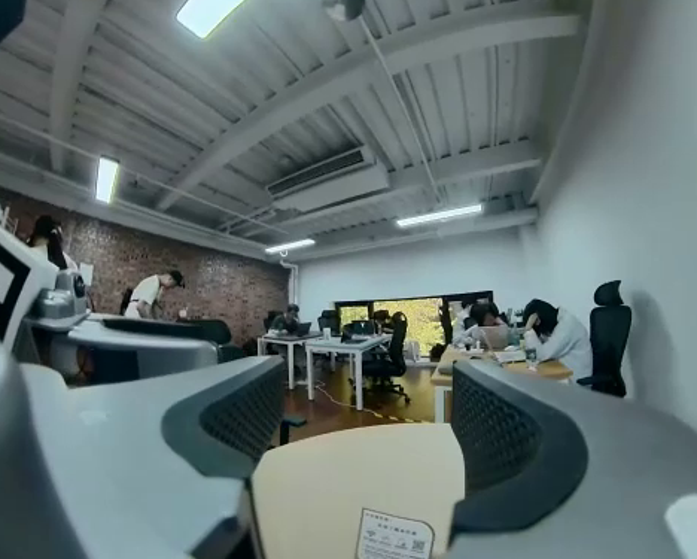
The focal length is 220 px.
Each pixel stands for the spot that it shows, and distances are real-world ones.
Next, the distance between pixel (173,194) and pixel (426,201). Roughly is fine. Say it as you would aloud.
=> three hundred eighty-one centimetres
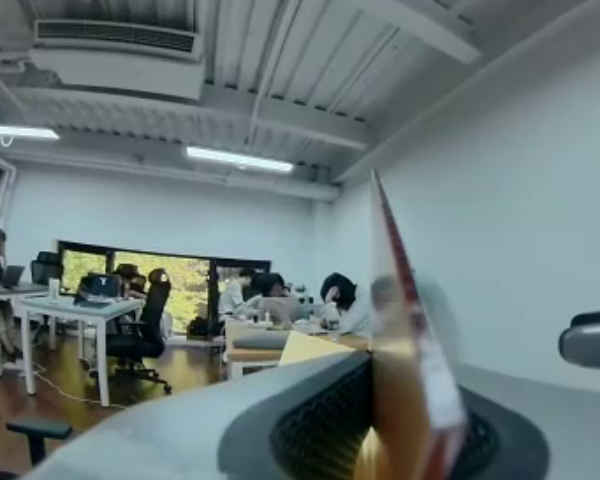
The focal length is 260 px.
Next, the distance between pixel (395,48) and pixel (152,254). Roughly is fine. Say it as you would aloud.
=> four hundred six centimetres
